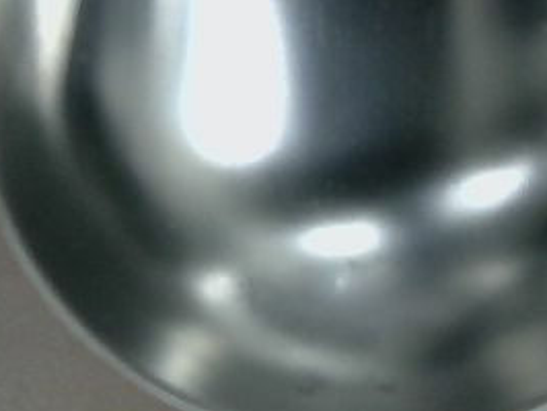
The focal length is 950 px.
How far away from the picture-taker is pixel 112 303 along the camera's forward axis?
12.4 cm

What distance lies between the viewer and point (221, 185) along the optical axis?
0.12m

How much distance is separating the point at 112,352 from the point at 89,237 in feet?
0.05

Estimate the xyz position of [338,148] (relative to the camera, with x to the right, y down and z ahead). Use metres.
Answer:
(0.008, -0.007, 0.124)

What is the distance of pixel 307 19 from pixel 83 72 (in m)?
0.03

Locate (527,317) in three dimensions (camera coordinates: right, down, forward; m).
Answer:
(0.034, 0.015, 0.129)

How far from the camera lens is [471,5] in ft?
0.41

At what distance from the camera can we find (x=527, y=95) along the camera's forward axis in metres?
0.13

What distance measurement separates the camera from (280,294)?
0.403ft

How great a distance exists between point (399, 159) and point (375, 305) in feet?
0.06

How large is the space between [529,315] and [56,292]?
0.207ft

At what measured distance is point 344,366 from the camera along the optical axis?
0.394ft

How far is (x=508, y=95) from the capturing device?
12.6 cm

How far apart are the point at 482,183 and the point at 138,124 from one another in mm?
46

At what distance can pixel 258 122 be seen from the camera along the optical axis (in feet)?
0.41

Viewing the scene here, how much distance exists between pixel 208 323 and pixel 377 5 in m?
0.05

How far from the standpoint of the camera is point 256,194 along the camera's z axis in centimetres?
12.4

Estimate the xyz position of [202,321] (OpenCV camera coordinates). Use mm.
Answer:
(-9, 15, 123)
